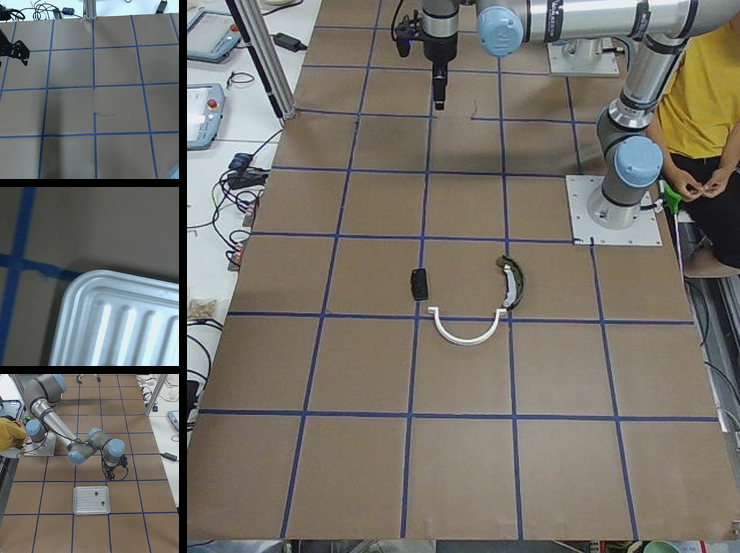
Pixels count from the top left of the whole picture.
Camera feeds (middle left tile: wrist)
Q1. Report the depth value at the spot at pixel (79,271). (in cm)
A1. The range from the camera to the spot at pixel (79,271) is 24.9 cm.

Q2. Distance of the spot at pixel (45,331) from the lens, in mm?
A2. The spot at pixel (45,331) has a depth from the camera of 258 mm.

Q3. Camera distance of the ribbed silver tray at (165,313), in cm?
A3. In this image, the depth of the ribbed silver tray at (165,313) is roughly 25.1 cm.

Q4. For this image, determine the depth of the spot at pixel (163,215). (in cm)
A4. The camera is separated from the spot at pixel (163,215) by 24.0 cm.

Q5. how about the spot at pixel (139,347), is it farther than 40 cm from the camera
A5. nope

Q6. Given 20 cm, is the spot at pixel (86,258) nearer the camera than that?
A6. nope

